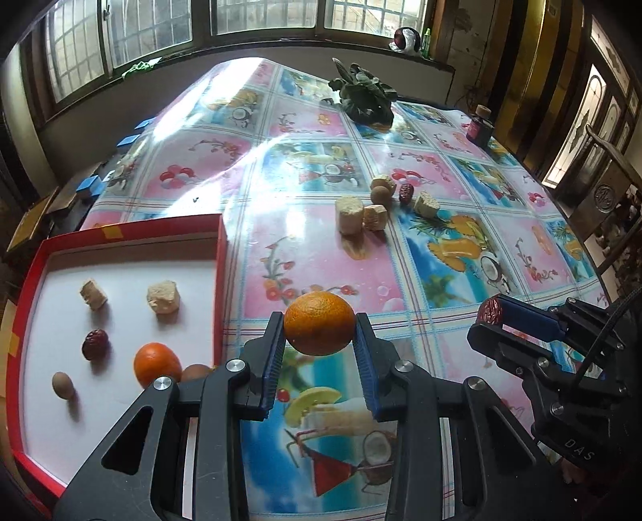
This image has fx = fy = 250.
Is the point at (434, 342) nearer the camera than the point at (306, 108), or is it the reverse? The point at (434, 342).
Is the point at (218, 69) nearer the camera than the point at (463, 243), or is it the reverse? The point at (463, 243).
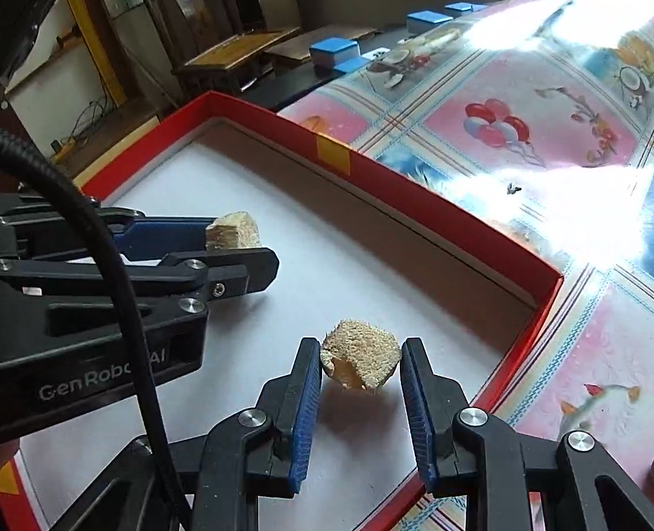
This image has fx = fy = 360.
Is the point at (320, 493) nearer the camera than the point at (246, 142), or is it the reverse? The point at (320, 493).
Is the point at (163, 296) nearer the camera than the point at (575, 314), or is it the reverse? The point at (163, 296).
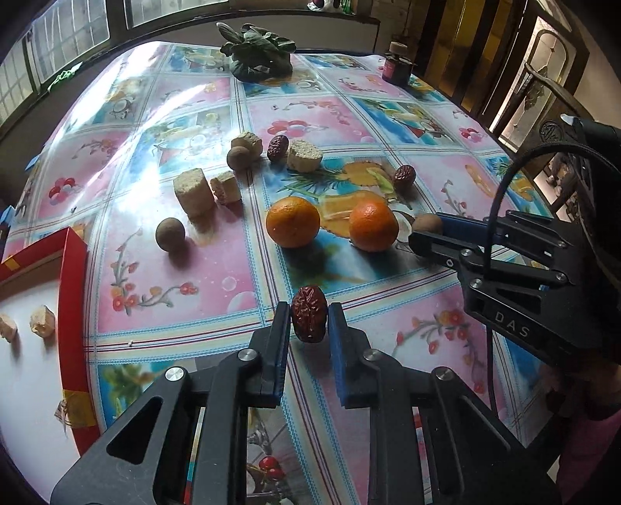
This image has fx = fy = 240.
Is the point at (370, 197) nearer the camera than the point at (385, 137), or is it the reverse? The point at (370, 197).
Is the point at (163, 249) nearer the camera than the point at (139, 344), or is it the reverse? The point at (139, 344).
